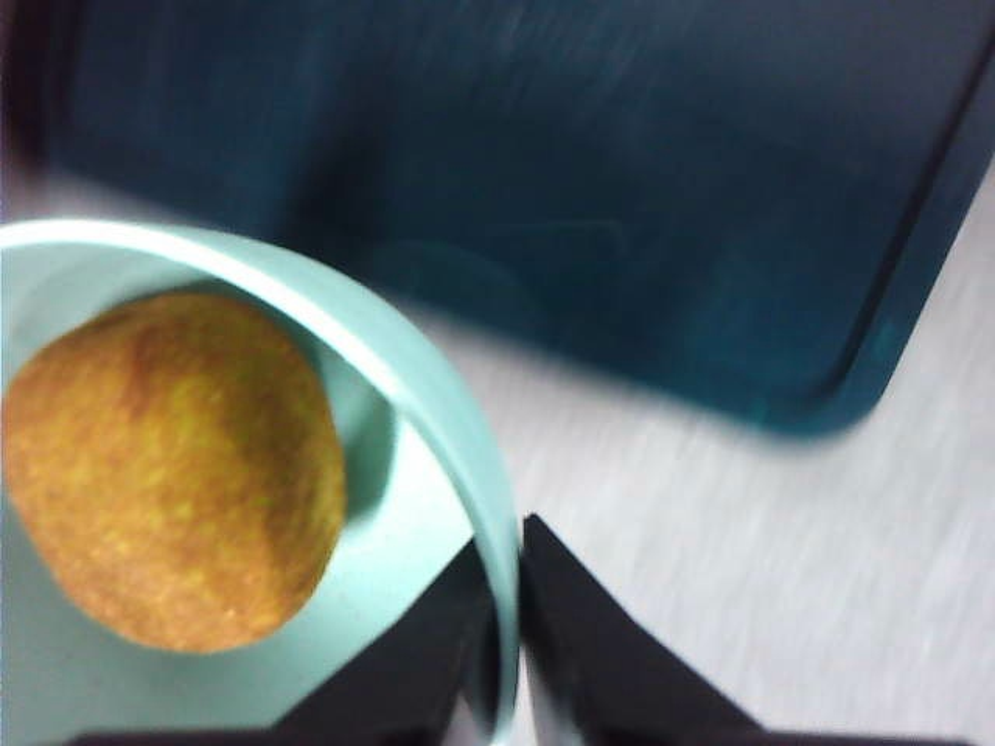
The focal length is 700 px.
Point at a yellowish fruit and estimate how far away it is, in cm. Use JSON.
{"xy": [173, 468], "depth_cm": 10.4}
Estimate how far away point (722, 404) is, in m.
0.209
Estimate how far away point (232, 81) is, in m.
0.201
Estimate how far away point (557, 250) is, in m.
0.204
